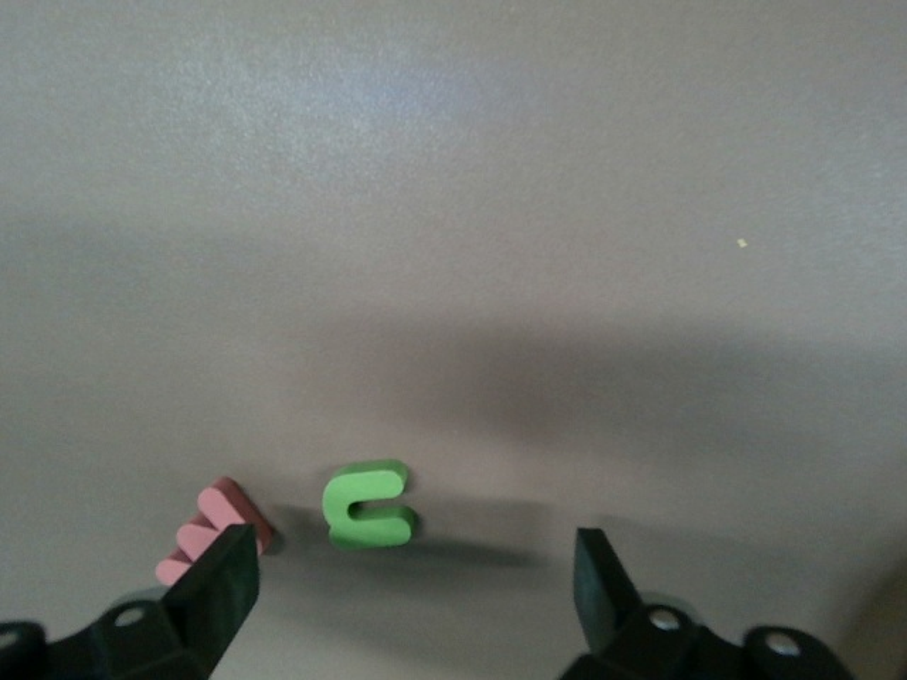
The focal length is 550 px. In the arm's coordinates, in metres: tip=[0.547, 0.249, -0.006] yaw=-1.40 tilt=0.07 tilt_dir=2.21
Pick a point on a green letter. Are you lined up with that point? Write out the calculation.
Green letter: pixel (376, 480)
Where the gripper would land: (421, 541)
Offset right in the image ≈ -0.011 m
Offset up in the image ≈ 0.023 m
Image right, in the arm's axes = (cos(yaw), sin(yaw)) = (cos(-1.40), sin(-1.40)) = (0.170, -0.985)
Image up, in the arm's axes = (-sin(yaw), cos(yaw)) = (0.985, 0.170)
Move = offset right · image right + offset up · image up = -0.011 · (0.170, -0.985) + 0.023 · (0.985, 0.170) = (0.021, 0.015) m
New position = tip + move = (0.547, 0.249) + (0.021, 0.015) = (0.568, 0.264) m
Length of the move = √(0.021² + 0.015²) = 0.026 m
Lined up (within 0.02 m)? 0.026 ≥ 0.02, so no
